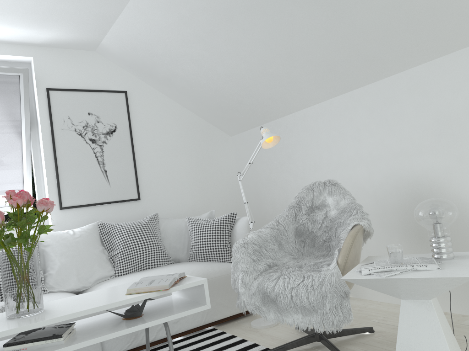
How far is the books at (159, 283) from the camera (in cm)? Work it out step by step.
Opposite edges: (132, 283), (185, 277)
Real size ~ 28.9 cm
Size in pixels = sqrt((185 - 132)**2 + (283 - 277)**2) = 53 px
Focal length ~ 410 px
Distance = focal length * real size / size in pixels = 410 * 28.9 / 53 = 223.6 cm
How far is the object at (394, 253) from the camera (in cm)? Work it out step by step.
Opposite edges: (395, 244), (395, 264)
Real size ~ 9.1 cm
Size in pixels = 264 - 244 = 20 px
Distance = focal length * real size / size in pixels = 410 * 9.1 / 20 = 186.6 cm
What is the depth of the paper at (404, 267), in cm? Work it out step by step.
Opposite edges: (360, 270), (436, 262)
Real size ~ 34.2 cm
Size in pixels = sqrt((436 - 360)**2 + (270 - 262)**2) = 76 px
Distance = focal length * real size / size in pixels = 410 * 34.2 / 76 = 184.5 cm
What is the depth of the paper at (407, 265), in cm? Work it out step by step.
Opposite edges: (355, 270), (434, 259)
Real size ~ 35.4 cm
Size in pixels = sqrt((434 - 355)**2 + (270 - 259)**2) = 80 px
Distance = focal length * real size / size in pixels = 410 * 35.4 / 80 = 181.4 cm
